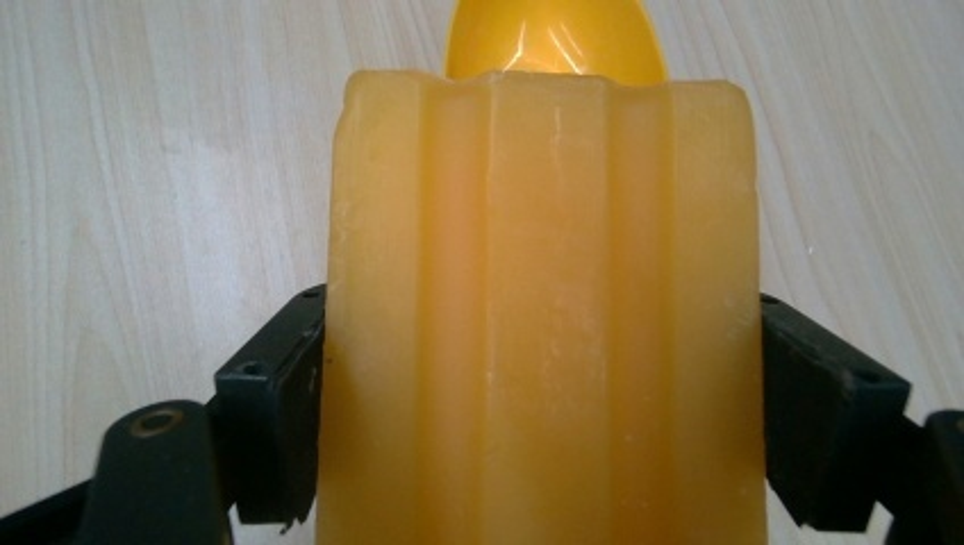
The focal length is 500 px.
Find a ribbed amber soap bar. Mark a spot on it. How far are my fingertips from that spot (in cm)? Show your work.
Where the fingertips would meet: at (520, 301), depth ~ 11.2 cm
Ribbed amber soap bar: at (542, 307), depth ~ 7.2 cm
Ahead = object depth - fingertip depth = 7.2 - 11.2 = -4.0 cm
Right of the fingertips ~ 0.0 cm
Down from the fingertips ~ -0.1 cm
Straight-line distance = sqrt(ahead**2 + right**2 + down**2) = sqrt((-4.0)**2 + 0.0**2 + (-0.1)**2) = 4.0 cm
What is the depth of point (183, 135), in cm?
20.7
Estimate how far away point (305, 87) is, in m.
0.216
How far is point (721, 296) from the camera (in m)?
0.075
